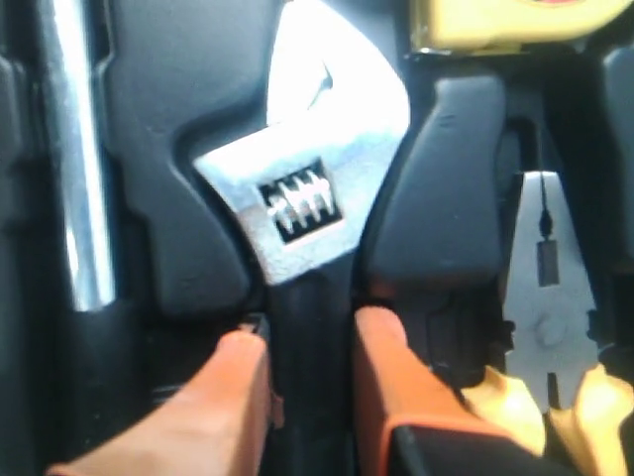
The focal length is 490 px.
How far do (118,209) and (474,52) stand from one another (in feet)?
0.257

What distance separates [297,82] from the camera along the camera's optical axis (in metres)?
0.095

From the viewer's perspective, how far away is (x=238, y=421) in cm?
7.3

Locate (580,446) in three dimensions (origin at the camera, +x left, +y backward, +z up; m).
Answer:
(-0.061, -0.114, -0.053)

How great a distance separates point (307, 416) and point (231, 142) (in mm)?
60

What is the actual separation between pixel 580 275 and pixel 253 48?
0.088 meters

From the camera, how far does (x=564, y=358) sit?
0.114 meters

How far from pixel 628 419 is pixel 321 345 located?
0.243ft

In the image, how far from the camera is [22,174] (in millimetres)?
94

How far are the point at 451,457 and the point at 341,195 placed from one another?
53 mm

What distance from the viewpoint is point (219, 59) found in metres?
0.093

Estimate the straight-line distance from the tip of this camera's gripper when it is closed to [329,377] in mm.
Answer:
16

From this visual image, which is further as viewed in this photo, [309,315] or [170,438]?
[309,315]

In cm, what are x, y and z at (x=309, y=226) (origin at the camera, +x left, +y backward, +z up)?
(0.1, -10.1, -0.2)

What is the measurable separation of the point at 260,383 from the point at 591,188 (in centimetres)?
8.1

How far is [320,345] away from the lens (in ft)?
0.341

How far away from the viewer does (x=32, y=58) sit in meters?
0.095

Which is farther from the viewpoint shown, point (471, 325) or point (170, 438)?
point (471, 325)

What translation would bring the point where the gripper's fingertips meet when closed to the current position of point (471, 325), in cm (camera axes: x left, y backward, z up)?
(-3.9, -0.1, 0.5)

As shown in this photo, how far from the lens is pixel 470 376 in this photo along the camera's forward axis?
0.120 m

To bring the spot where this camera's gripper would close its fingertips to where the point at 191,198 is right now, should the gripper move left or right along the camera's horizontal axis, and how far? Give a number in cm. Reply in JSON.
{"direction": "left", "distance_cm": 2.4}

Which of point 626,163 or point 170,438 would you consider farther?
point 626,163

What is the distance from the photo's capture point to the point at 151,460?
0.061 meters

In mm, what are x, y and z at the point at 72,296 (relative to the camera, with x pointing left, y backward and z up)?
(48, -97, -15)
